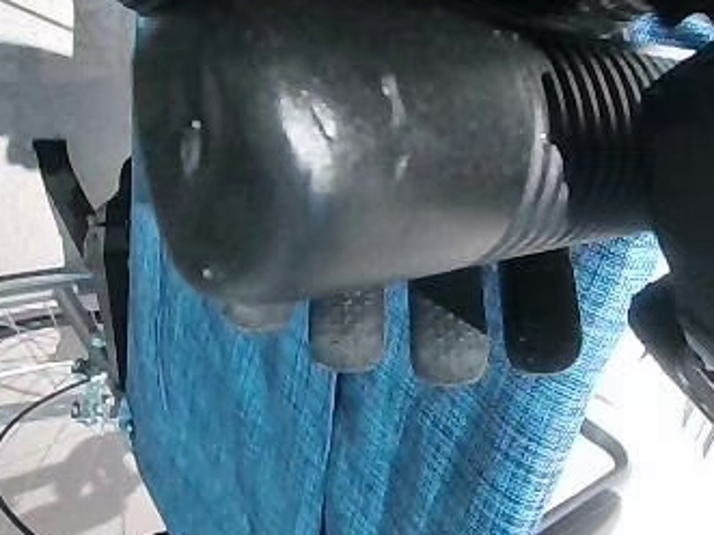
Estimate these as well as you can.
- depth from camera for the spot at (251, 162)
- Approximately 5.7 cm
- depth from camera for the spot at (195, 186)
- Approximately 6.2 cm
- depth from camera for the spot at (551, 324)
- Approximately 13.3 cm
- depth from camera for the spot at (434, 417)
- Approximately 22.4 cm
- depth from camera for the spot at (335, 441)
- Approximately 28.7 cm
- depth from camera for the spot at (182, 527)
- Approximately 47.6 cm
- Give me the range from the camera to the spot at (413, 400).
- Approximately 23.5 cm
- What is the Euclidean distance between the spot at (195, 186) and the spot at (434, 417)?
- Approximately 17.8 cm
